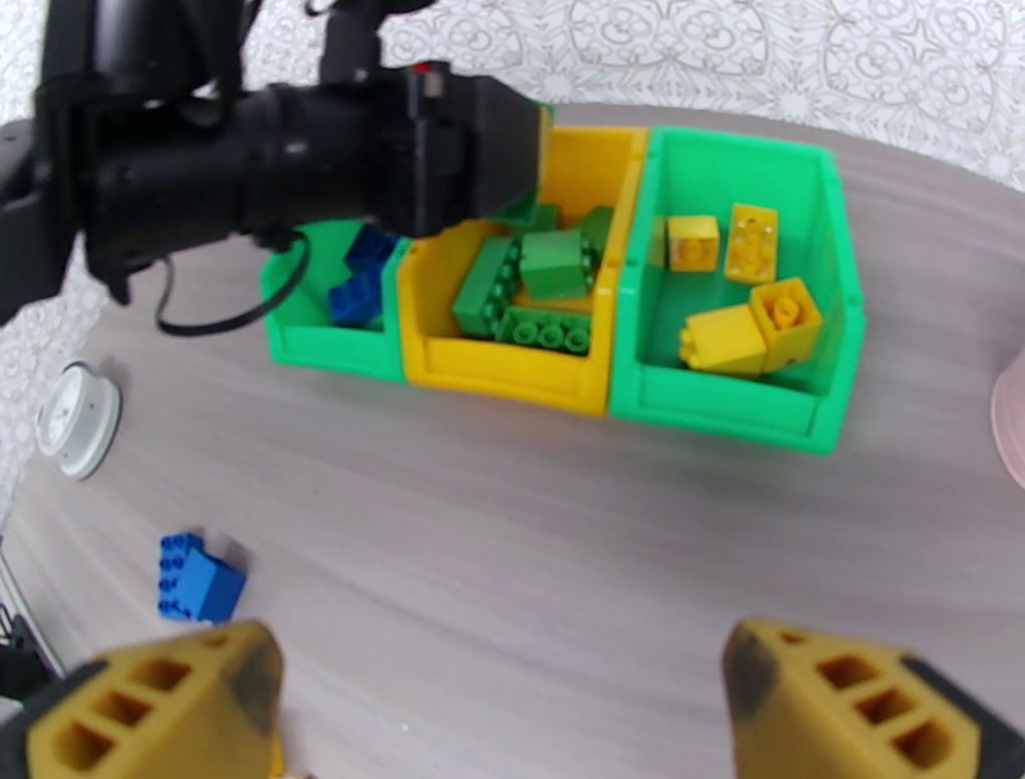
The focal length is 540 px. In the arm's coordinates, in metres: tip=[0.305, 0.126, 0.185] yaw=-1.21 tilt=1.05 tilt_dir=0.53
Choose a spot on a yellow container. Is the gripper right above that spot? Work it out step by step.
Yellow container: pixel (514, 365)
Where the gripper would land: (610, 671)
Error right in the image ≈ -0.034 m
Error up in the image ≈ 0.155 m
Image right, in the arm's axes = (cos(yaw), sin(yaw)) = (cos(-1.21), sin(-1.21)) = (0.353, -0.936)
Image up, in the arm's axes = (-sin(yaw), cos(yaw)) = (0.936, 0.353)
Move = error right × image right + error up × image up = -0.034 × (0.353, -0.936) + 0.155 × (0.936, 0.353) = (0.133, 0.087) m
New position = tip + move = (0.305, 0.126) + (0.133, 0.087) = (0.438, 0.213) m
Length of the move = √(0.133² + 0.087²) = 0.159 m
Lined up (within 0.02 m)? 0.159 ≥ 0.02, so no
